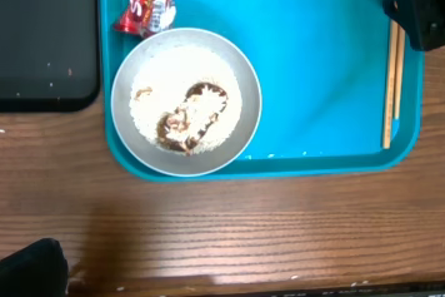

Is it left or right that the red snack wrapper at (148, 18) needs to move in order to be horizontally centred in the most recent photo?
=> right
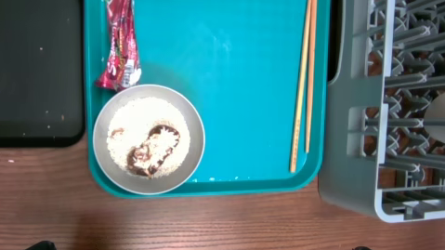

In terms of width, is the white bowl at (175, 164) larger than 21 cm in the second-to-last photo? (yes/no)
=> No
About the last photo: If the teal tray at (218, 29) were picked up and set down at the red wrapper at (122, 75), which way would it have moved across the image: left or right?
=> left
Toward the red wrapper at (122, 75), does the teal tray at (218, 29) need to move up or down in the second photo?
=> down
